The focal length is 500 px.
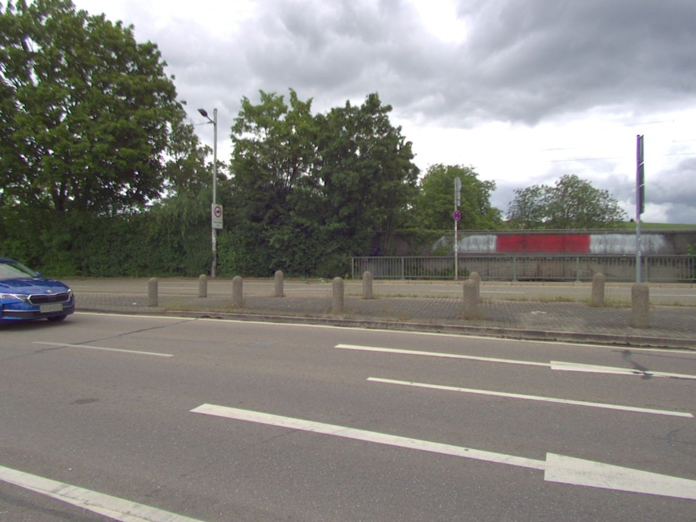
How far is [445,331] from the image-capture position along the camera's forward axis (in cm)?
896

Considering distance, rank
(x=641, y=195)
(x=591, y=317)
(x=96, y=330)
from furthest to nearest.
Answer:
(x=641, y=195) → (x=591, y=317) → (x=96, y=330)

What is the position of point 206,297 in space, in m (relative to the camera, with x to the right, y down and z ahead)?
(-4.38, 1.09, 15.19)

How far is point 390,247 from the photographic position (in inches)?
1135

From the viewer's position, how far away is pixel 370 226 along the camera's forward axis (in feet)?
82.1

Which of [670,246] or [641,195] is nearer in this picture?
[641,195]

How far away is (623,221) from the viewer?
165ft

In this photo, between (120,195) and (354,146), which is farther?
(120,195)

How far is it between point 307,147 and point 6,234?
21533mm

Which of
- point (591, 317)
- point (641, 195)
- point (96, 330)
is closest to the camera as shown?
point (96, 330)

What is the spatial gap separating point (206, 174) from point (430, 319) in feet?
70.9

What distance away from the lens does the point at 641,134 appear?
11.6 m

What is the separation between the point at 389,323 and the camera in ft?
30.7

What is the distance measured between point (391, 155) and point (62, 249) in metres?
19.9

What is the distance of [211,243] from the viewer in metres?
25.1

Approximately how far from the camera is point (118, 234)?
2647 cm

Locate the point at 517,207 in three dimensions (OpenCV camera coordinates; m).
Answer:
(17.04, -5.24, 52.20)

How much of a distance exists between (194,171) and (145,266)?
21.0ft

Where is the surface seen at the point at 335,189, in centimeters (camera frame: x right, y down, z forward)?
(-62, -338, 2436)

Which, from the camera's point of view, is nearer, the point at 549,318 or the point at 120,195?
the point at 549,318

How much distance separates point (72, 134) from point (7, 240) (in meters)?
8.53

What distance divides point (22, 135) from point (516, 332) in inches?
952

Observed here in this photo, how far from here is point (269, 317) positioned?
10.4m
